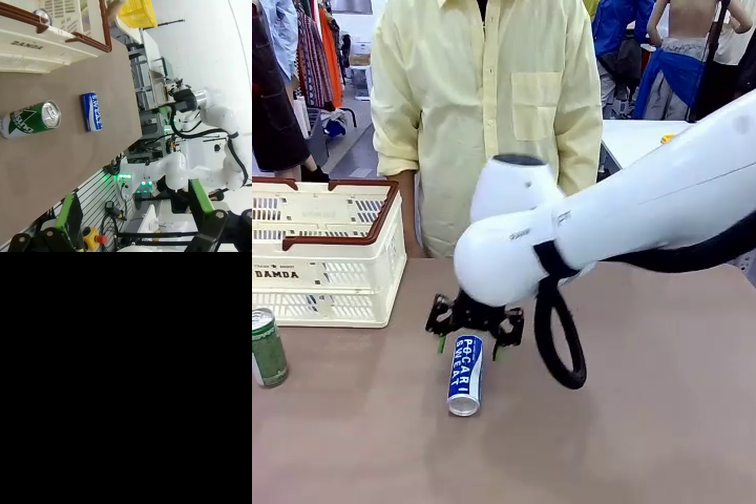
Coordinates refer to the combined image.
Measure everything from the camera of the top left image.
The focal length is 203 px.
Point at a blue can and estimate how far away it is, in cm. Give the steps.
Pixel: (92, 111)
Opposite edges: (88, 93), (94, 131)
Size in pixels = √((94 − 88)² + (131 − 93)²) = 38 px
Real size ≈ 12.9 cm
Depth = focal length × real size ÷ size in pixels = 203 × 12.9 ÷ 38 = 68.9 cm
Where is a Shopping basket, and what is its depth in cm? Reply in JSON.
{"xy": [16, 45], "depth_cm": 26.7}
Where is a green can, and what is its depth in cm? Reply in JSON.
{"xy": [29, 119], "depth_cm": 32.6}
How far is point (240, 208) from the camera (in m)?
3.66
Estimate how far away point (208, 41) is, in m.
4.11
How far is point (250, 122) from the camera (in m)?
4.17
